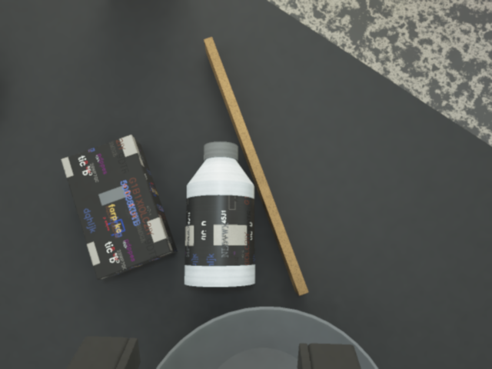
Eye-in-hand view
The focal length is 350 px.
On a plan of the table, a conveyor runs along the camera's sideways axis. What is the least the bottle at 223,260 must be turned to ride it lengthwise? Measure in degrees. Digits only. 90
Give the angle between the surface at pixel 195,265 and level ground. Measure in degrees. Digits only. 38
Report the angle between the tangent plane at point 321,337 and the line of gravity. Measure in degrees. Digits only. 38
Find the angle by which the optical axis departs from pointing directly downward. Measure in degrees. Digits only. 10
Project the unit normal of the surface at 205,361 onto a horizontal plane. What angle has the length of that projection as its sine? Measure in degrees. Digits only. 41
